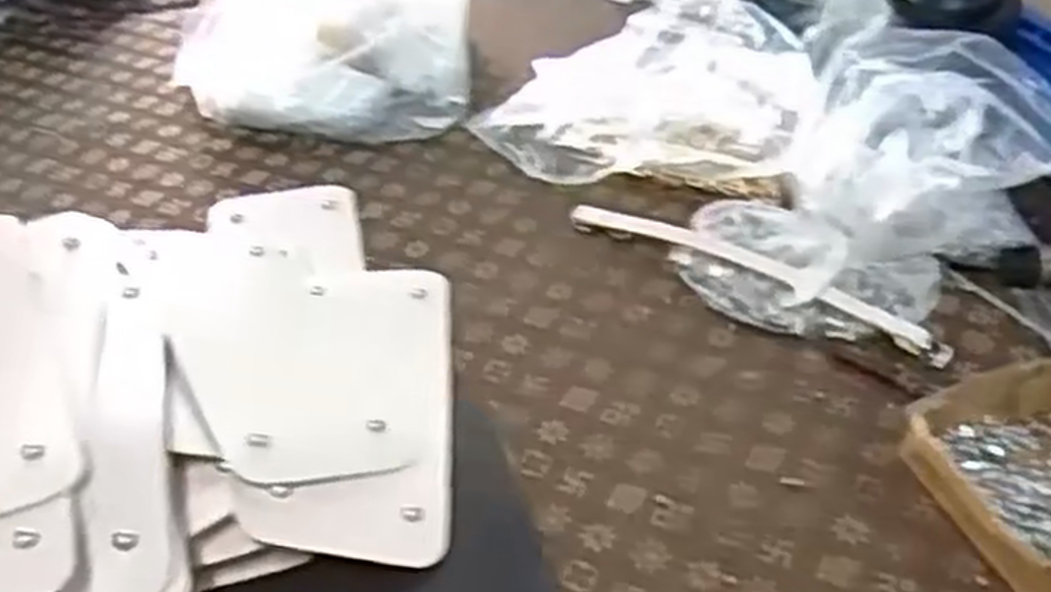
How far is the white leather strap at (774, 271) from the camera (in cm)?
82.7
